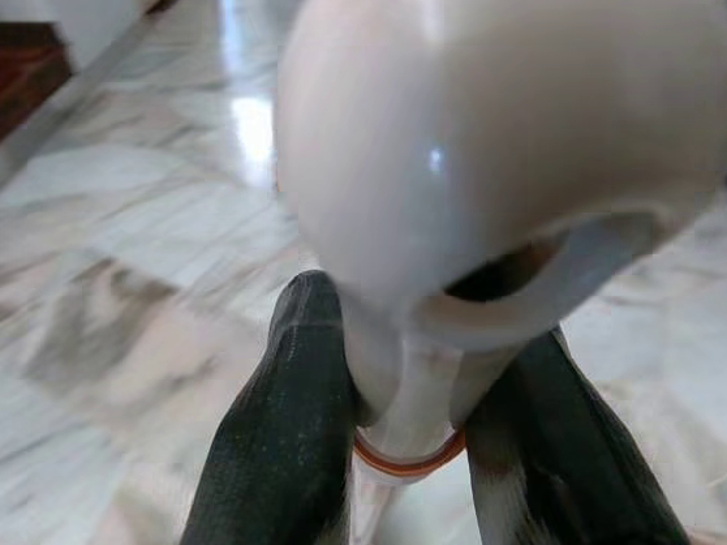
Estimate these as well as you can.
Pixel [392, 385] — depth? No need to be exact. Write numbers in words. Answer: sixty-six millimetres
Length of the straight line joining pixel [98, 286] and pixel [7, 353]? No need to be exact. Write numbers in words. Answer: two hundred seven millimetres
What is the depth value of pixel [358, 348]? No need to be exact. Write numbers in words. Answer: sixty-five millimetres
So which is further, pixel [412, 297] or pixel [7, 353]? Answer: pixel [7, 353]
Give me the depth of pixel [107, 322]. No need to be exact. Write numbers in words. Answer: one thousand forty-six millimetres
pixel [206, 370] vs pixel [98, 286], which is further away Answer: pixel [98, 286]
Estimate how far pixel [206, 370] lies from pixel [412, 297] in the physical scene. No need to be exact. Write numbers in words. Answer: nine hundred fifty millimetres
